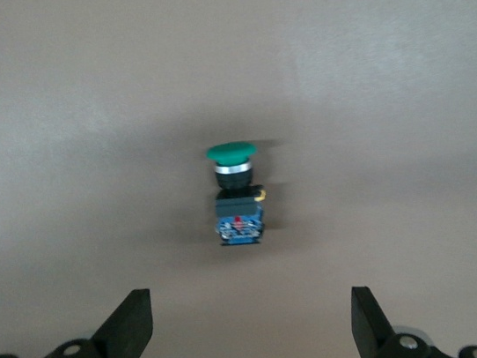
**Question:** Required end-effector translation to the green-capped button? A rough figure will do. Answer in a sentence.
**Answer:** Head 20 mm to the left, 61 mm up and 90 mm forward.

